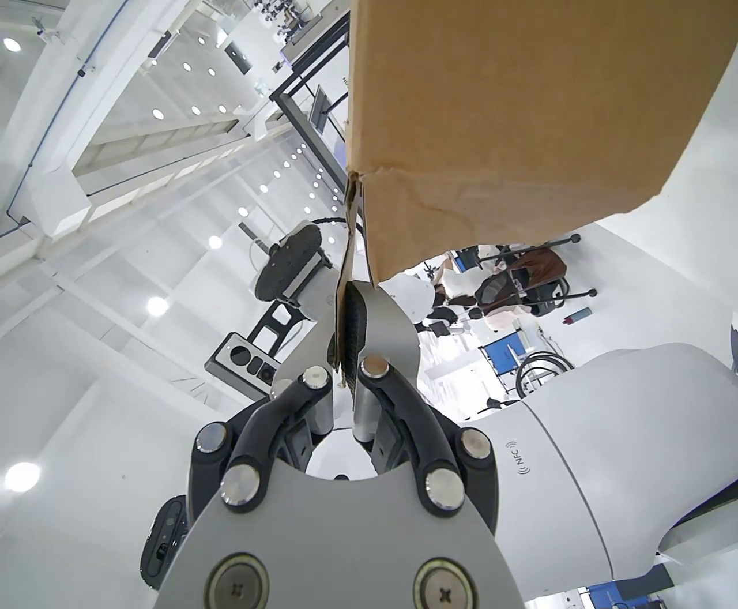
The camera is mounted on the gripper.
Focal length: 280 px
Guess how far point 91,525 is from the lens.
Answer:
~236.8 centimeters
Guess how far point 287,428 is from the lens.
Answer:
~7.3 centimeters
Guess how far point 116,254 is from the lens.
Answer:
~335.1 centimeters
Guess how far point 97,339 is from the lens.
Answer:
~288.1 centimeters
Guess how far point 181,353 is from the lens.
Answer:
~348.9 centimeters
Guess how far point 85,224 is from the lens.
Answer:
~313.8 centimeters
